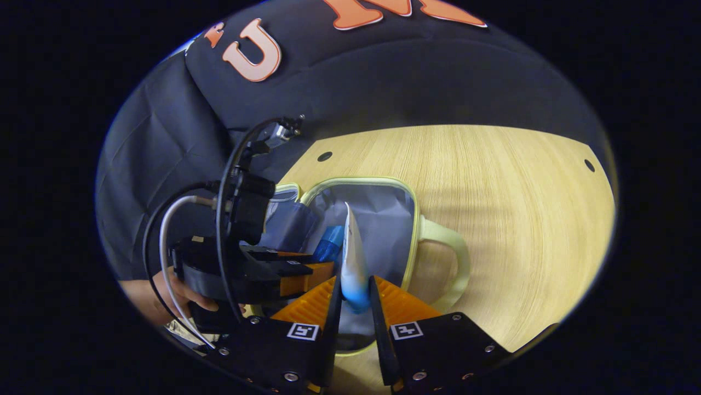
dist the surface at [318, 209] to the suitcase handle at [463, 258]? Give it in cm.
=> About 25.4 centimeters.
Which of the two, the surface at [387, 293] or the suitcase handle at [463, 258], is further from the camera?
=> The suitcase handle at [463, 258] is further away.
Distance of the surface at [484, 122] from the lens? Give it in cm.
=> Approximately 31.0 centimeters.
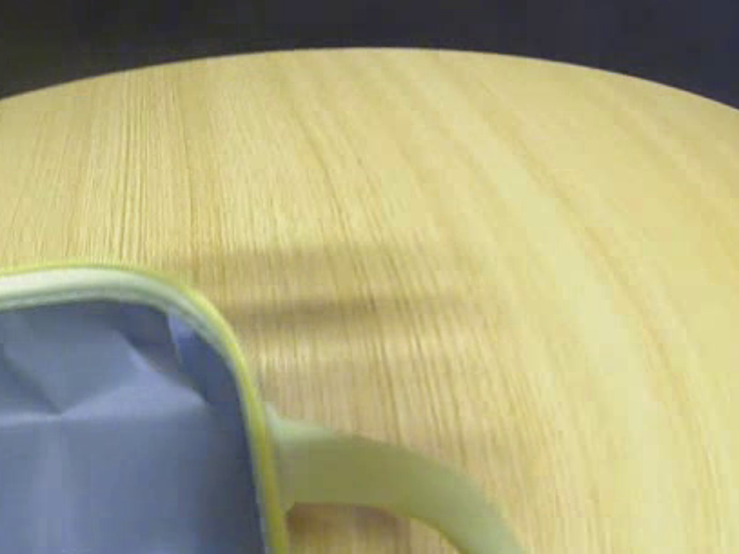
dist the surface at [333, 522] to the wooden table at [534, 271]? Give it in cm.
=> About 18.1 centimeters.
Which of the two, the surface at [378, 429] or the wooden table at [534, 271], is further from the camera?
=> The wooden table at [534, 271] is further away.
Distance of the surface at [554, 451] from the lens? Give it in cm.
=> Approximately 24.1 centimeters.
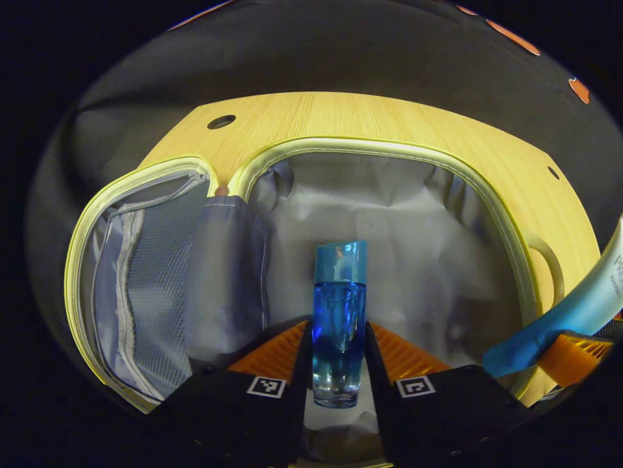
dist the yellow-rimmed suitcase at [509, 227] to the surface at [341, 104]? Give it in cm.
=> About 39.4 centimeters.
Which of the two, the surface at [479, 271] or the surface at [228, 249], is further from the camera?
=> The surface at [479, 271] is further away.
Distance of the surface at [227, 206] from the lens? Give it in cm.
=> Approximately 13.2 centimeters.
